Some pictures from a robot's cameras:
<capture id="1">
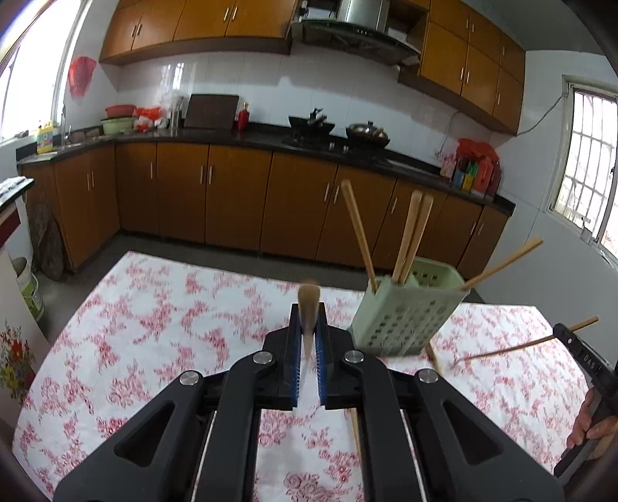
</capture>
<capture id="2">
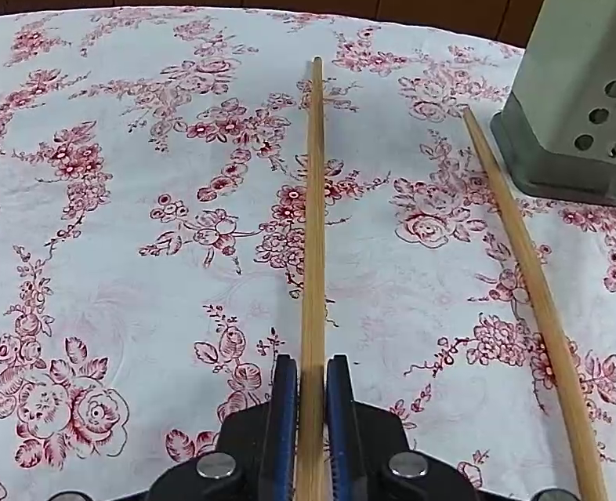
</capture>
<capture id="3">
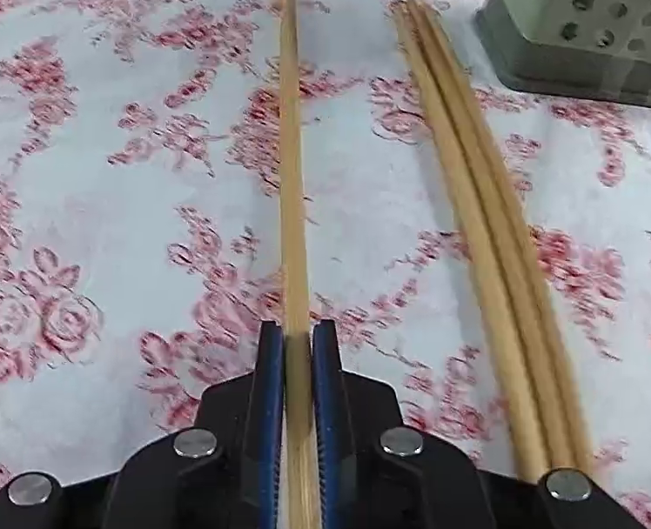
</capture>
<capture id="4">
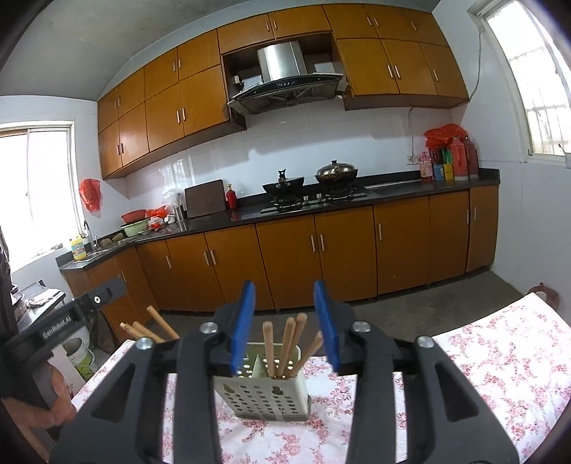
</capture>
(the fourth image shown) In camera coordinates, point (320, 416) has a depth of 26cm.
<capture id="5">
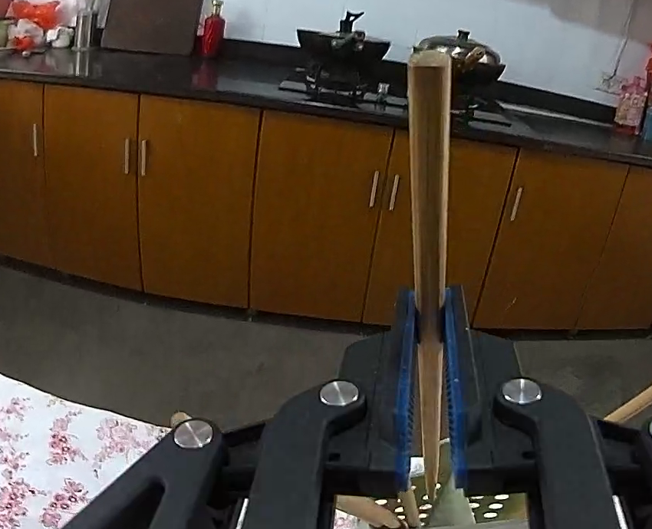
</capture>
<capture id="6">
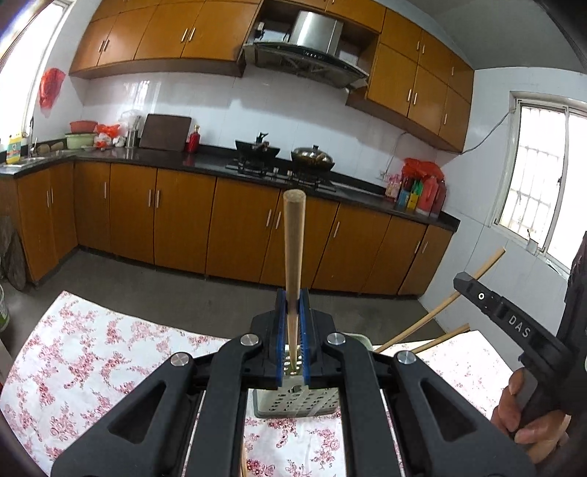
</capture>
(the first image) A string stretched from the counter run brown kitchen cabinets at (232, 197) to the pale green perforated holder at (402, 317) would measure 131cm.
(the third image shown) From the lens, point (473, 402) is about 13cm away.
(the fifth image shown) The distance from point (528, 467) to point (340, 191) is 133cm.
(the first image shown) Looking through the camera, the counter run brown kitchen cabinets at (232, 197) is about 137cm away.
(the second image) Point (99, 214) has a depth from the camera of 16cm.
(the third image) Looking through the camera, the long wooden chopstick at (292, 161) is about 16cm away.
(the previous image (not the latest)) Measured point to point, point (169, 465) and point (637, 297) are 189cm apart.
